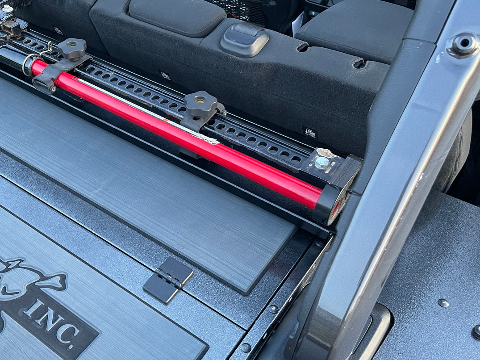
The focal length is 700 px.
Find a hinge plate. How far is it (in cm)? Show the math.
Pixel: (168, 280)
Edges: (152, 295), (185, 265)
Span in the image = √((185 - 152)² + (295 - 265)²) = 45 px
Physical span ≈ 8.6 cm
Depth = focal length × physical span / span in the image = 700 × 8.6 / 45 = 133.8 cm
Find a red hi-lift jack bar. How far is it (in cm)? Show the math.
Pixel: (207, 146)
Edges: (29, 64), (341, 208)
Span in the image = √((341 - 29)² + (208 - 64)²) = 344 px
Physical span ≈ 69.0 cm
Depth = focal length × physical span / span in the image = 700 × 69.0 / 344 = 140.4 cm
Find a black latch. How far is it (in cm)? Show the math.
Pixel: (62, 65)
Edges: (37, 88), (85, 40)
Span in the image = √((85 - 37)² + (88 - 40)²) = 68 px
Physical span ≈ 15.8 cm
Depth = focal length × physical span / span in the image = 700 × 15.8 / 68 = 162.6 cm
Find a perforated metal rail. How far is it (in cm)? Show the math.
Pixel: (177, 107)
Edges: (17, 38), (330, 175)
Span in the image = √((330 - 17)² + (175 - 38)²) = 342 px
Physical span ≈ 72.5 cm
Depth = focal length × physical span / span in the image = 700 × 72.5 / 342 = 148.4 cm
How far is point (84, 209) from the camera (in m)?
1.464
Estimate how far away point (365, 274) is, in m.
0.995
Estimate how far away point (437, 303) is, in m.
1.266
